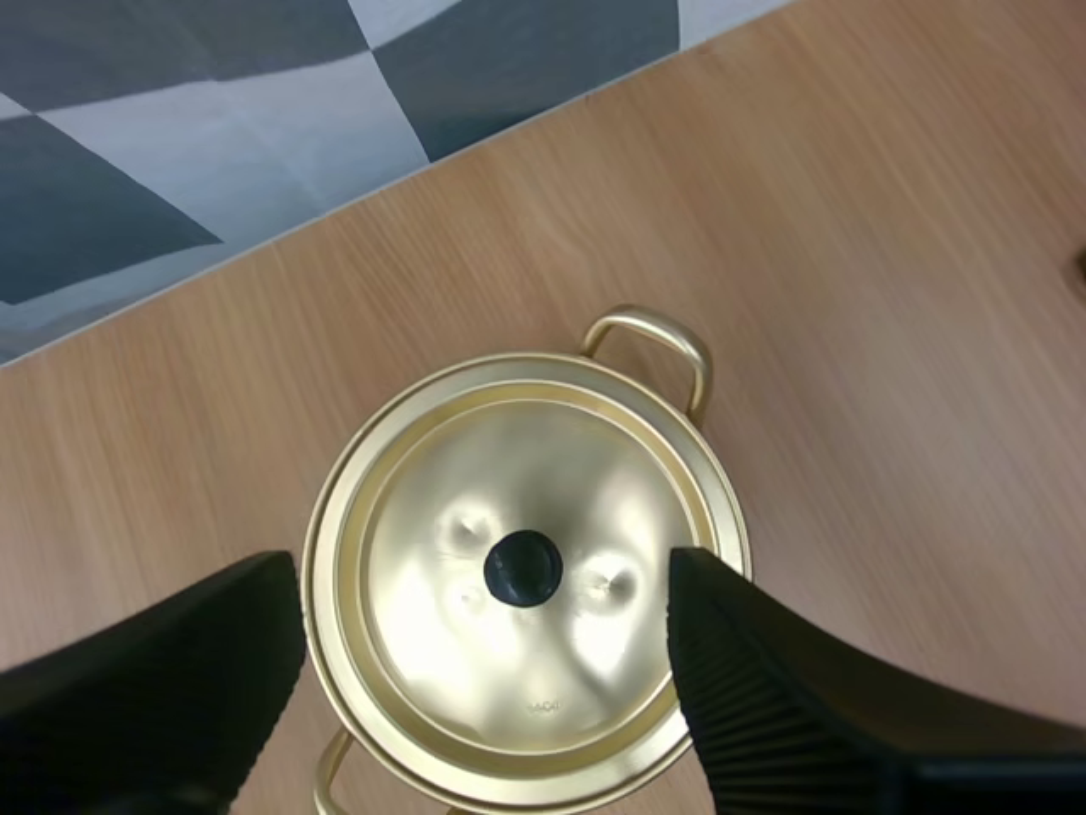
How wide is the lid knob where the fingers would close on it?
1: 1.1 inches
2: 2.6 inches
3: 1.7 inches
1: 1.1 inches
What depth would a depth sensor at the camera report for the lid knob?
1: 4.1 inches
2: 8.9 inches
2: 8.9 inches
